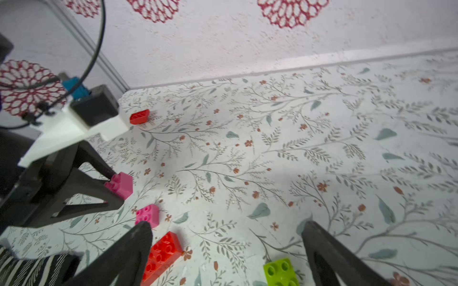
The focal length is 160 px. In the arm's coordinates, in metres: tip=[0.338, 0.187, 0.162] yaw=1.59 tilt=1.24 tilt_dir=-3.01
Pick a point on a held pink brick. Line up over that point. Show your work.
Held pink brick: pixel (121, 184)
Going straight down, the gripper lands at: (264, 266)
Offset right in the image ≈ -0.168 m
Offset up in the image ≈ 0.080 m
Image right, in the arm's axes = (cos(yaw), sin(yaw)) = (cos(1.59), sin(1.59)) = (-0.019, 1.000)
Image up, in the arm's axes = (-sin(yaw), cos(yaw)) = (-1.000, -0.019)
Move = offset right × image right + offset up × image up = -0.168 × (-0.019, 1.000) + 0.080 × (-1.000, -0.019) = (-0.077, -0.170) m
New position = tip + move = (0.338, 0.187) + (-0.077, -0.170) = (0.261, 0.017) m
Length of the move = √((-0.077)² + (-0.170)²) = 0.187 m
Lined up before moving (within 0.02 m)? 0.187 ≥ 0.02, so no
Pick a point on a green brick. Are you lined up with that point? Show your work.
Green brick: pixel (280, 272)
Going straight down, the gripper lands at: (264, 266)
Offset right in the image ≈ 0.017 m
Offset up in the image ≈ -0.005 m
Image right, in the arm's axes = (cos(yaw), sin(yaw)) = (cos(1.59), sin(1.59)) = (-0.019, 1.000)
Image up, in the arm's axes = (-sin(yaw), cos(yaw)) = (-1.000, -0.019)
Move = offset right × image right + offset up × image up = 0.017 × (-0.019, 1.000) + (-0.005) × (-1.000, -0.019) = (0.005, 0.017) m
New position = tip + move = (0.338, 0.187) + (0.005, 0.017) = (0.343, 0.204) m
Length of the move = √(0.005² + 0.017²) = 0.018 m
Lined up (within 0.02 m)? 0.018 < 0.02, so yes
